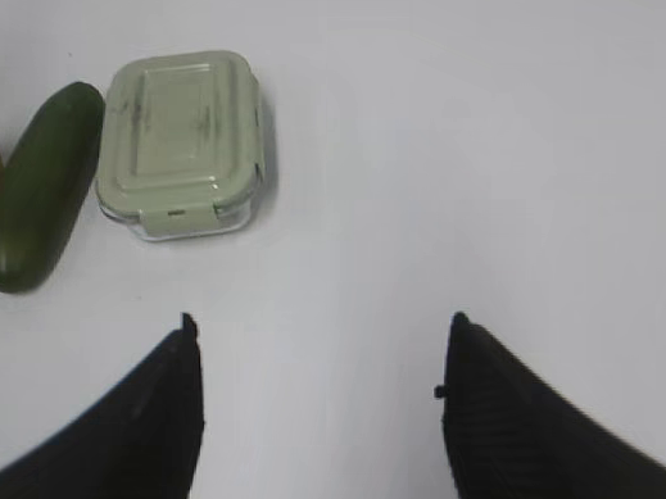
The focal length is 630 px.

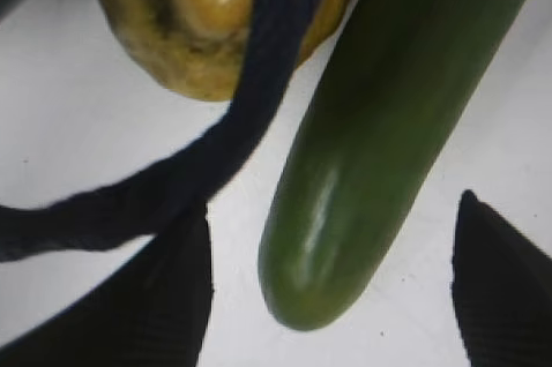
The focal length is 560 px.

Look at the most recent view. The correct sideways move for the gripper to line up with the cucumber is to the right.
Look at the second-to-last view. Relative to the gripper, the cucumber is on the left.
